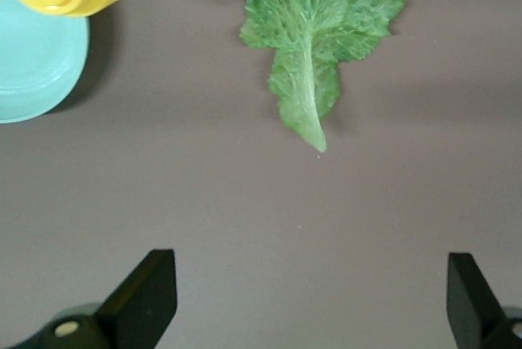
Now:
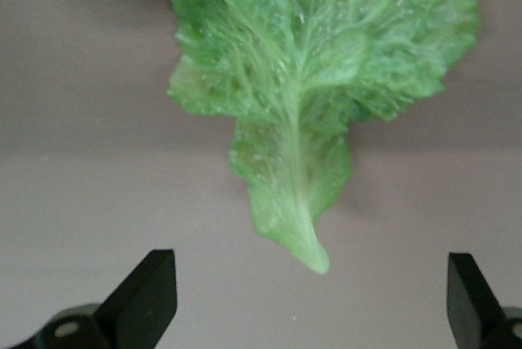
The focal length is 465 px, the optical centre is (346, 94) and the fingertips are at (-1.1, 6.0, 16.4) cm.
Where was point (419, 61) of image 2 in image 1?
[374, 15]
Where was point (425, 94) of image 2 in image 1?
[379, 35]
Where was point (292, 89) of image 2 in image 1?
[308, 30]
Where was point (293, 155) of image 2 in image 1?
[308, 69]
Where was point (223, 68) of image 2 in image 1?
[269, 25]
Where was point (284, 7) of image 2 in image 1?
out of view
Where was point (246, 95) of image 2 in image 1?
[283, 35]
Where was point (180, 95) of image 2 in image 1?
[245, 37]
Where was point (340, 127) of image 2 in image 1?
[333, 58]
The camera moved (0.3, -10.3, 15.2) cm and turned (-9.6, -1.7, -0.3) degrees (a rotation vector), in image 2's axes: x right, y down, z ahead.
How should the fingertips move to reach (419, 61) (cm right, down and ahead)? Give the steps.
Match in image 1: (374, 15)
Lens distortion: small
Without the rotation = (374, 15) rotated by (9.6, 1.7, 0.3) degrees = (390, -68)
Parallax in y = -68 - 61 = -129 px
Pixels from centre = -68 - 94 = -162 px
Depth = (focal length · move down - pixels from centre · move ahead) / parallax = (465 · (-10.3) - (-162) · 15.2) / (-129) = (-4789.5 - (-2462.4)) / (-129) = -2327.1 / (-129) = 18.0 cm
Right of the camera = (x - centre x) · depth / focal length = (419 - 346) · 18.0 / 465 = 2.8 cm
Down from the camera = (y - centre y) · depth / focal length = (61 - 94) · 18.0 / 465 = -1.3 cm
Offset = (right, down, depth) - fingertips = (2.8, -1.3, 18.0) - (-1.1, 6.0, 16.4) = (3.9, -7.3, 1.6) cm
Between the fingers? no
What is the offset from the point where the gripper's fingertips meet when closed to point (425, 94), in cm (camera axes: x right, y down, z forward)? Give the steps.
Match in image 1: (379, 35)
Lens distortion: small
Without the rotation = (379, 35) rotated by (9.6, 1.7, 0.3) degrees = (395, -47)
Parallax in y = -47 - 94 = -141 px
Pixels from centre = -47 - 94 = -141 px
Depth = (focal length · move down - pixels from centre · move ahead) / parallax = (465 · (-10.3) - (-141) · 15.2) / (-141) = (-4789.5 - (-2143.2)) / (-141) = -2646.3 / (-141) = 18.8 cm
Right of the camera = (x - centre x) · depth / focal length = (425 - 346) · 18.8 / 465 = 3.2 cm
Down from the camera = (y - centre y) · depth / focal length = (94 - 94) · 18.8 / 465 = 0.0 cm
Offset = (right, down, depth) - fingertips = (3.2, 0.0, 18.8) - (-1.1, 6.0, 16.4) = (4.3, -6.0, 2.4) cm
Between the fingers? no
